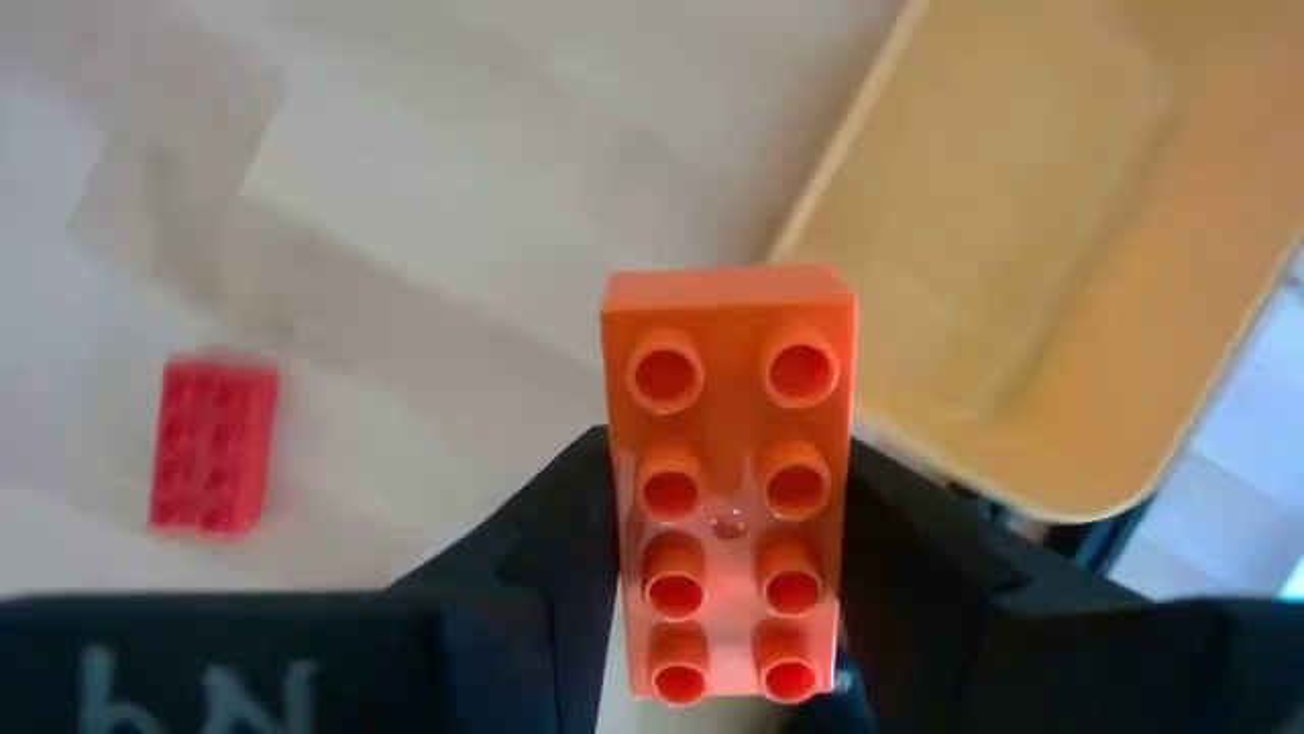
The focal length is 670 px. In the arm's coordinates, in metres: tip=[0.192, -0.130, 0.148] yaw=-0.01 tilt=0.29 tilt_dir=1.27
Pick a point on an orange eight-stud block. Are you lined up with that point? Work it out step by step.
Orange eight-stud block: at (728, 533)
Spot straight below the gripper: (714, 476)
Error right in the picture ≈ -0.002 m
Error up in the picture ≈ -0.003 m
Picture right, in the arm's axes = (cos(yaw), sin(yaw)) = (cos(-0.01), sin(-0.01)) = (1.000, -0.010)
Picture up, in the arm's axes = (-sin(yaw), cos(yaw)) = (0.010, 1.000)
Move = error right · picture right + error up · picture up = -0.002 · (1.000, -0.010) + (-0.003) · (0.010, 1.000) = (-0.002, -0.003) m
Goal = tip + move = (0.192, -0.130) + (-0.002, -0.003) = (0.190, -0.133) m
Distance to move = √((-0.002)² + (-0.003)²) = 0.004 m
Lined up (within 0.02 m)? 0.004 < 0.02, so yes
